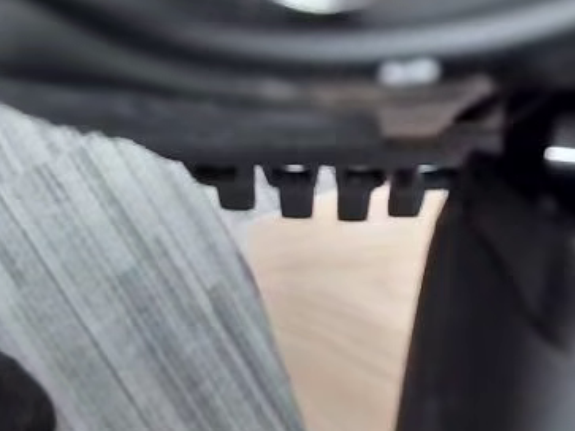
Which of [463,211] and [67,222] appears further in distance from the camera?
[67,222]

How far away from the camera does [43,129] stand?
589mm

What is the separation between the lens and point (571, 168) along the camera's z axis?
0.047 meters

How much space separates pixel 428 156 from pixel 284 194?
5.3 centimetres

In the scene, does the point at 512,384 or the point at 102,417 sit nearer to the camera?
the point at 512,384

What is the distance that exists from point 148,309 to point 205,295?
0.070 metres

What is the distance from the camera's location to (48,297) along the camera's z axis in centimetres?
57.0

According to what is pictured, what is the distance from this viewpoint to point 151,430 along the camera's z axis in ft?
1.928

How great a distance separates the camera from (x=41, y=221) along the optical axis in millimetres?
577

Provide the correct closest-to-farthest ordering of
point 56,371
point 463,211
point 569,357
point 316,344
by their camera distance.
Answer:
point 569,357
point 463,211
point 316,344
point 56,371

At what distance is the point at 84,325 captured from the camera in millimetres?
578

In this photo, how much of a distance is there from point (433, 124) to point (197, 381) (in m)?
0.610

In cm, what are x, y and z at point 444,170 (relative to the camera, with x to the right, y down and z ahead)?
(3.3, -0.9, 9.6)

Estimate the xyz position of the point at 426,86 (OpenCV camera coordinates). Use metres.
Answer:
(0.014, -0.013, 0.048)

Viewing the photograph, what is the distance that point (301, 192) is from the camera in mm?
119

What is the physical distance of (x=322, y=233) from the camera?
34.1 centimetres

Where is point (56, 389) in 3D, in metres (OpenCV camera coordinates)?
(-0.263, 0.201, 0.562)

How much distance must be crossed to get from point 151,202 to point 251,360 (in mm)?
246

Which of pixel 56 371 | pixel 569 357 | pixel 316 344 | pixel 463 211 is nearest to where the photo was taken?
pixel 569 357

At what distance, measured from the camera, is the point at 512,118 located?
55 mm

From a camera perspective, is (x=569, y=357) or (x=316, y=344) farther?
(x=316, y=344)

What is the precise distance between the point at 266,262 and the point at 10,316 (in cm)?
29.7

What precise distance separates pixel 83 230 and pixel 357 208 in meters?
0.535
